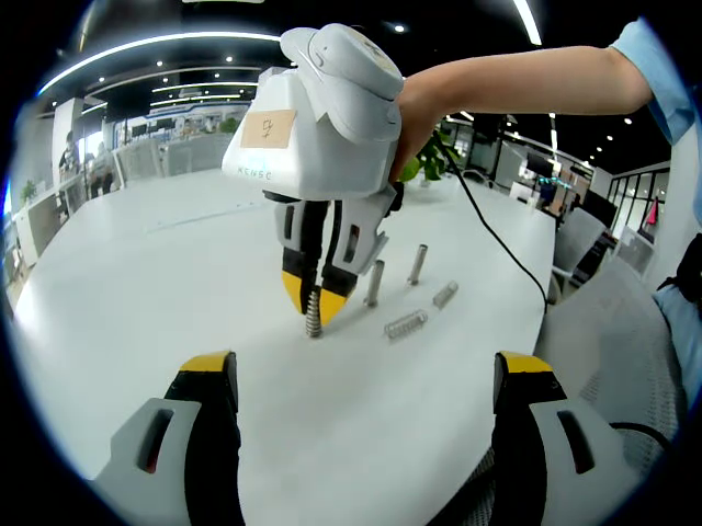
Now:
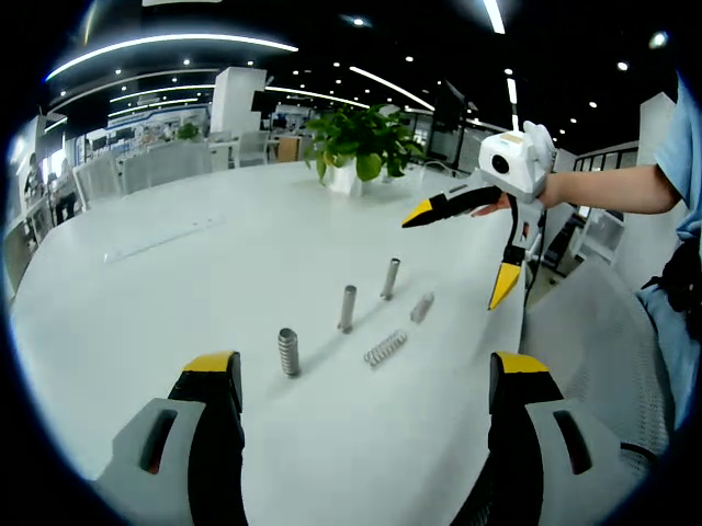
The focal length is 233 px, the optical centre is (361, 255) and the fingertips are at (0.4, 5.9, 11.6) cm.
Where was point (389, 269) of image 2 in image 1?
[417, 255]
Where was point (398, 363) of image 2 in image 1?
[417, 340]
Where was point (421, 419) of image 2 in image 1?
[436, 395]
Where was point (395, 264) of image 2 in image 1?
[422, 250]
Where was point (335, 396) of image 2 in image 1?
[352, 360]
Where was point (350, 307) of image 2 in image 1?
[377, 284]
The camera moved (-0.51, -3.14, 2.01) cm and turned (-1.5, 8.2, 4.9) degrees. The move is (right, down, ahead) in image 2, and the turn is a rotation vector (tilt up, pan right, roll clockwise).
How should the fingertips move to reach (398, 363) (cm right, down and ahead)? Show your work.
Match in image 1: (417, 340)
Lens distortion: too large to triangulate
Depth by eye ≈ 21.6 cm
Right of the camera ≈ 3.8 cm
Down from the camera ≈ 11.0 cm
Offset = (right, down, depth) - fingertips = (3.8, 11.0, 21.6) - (0.4, 5.9, 11.6) = (3.4, 5.1, 10.0) cm
Is that point where the fingertips would close? no
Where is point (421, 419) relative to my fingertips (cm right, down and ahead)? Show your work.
Match in image 1: (436, 395)
Lens distortion: too large to triangulate
Depth by eye ≈ 16.2 cm
Right of the camera ≈ 5.3 cm
Down from the camera ≈ 14.4 cm
Offset = (right, down, depth) - fingertips = (5.3, 14.4, 16.2) - (0.4, 5.9, 11.6) = (4.9, 8.5, 4.6) cm
Is that point where the fingertips would close? no
